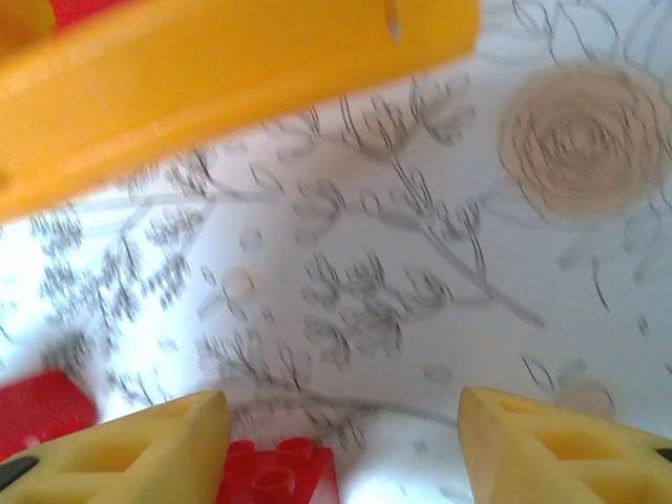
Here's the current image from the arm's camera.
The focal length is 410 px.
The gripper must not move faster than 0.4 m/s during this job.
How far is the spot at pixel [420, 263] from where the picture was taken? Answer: around 0.107 metres
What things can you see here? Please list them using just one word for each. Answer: Bricks, plastic, fingers, pattern
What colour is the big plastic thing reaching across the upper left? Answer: Yellow-orange
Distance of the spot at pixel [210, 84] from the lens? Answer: around 0.079 metres
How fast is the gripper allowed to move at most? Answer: 0.4 m/s
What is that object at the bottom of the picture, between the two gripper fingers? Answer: It is a red toy building brick with round studs on top.
